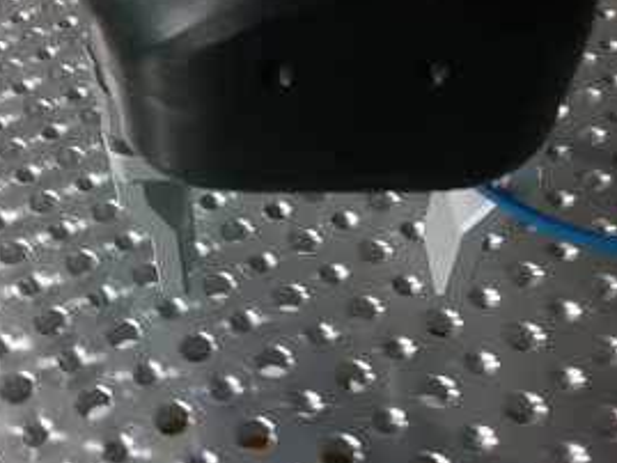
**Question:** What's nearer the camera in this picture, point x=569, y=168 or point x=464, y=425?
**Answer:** Point x=464, y=425.

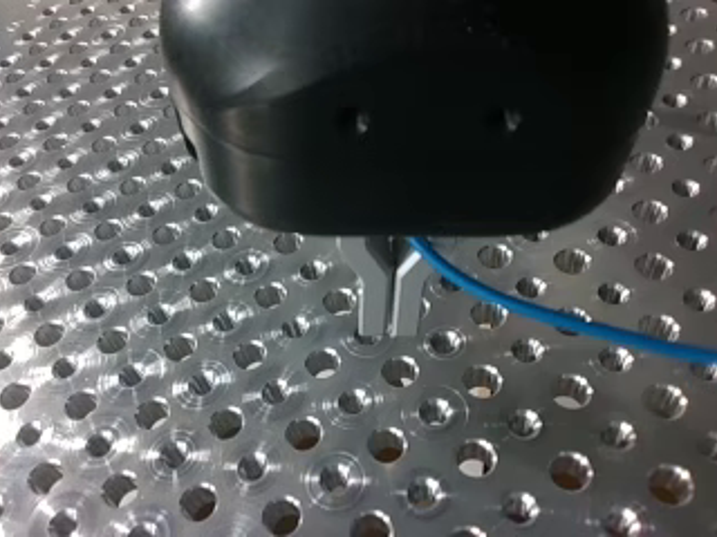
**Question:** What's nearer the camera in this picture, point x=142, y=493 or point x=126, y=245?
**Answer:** Point x=142, y=493.

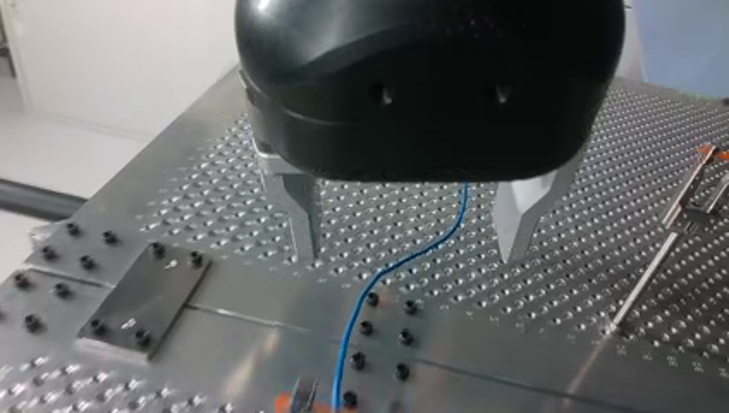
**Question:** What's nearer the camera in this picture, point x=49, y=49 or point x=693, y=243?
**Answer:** Point x=693, y=243.

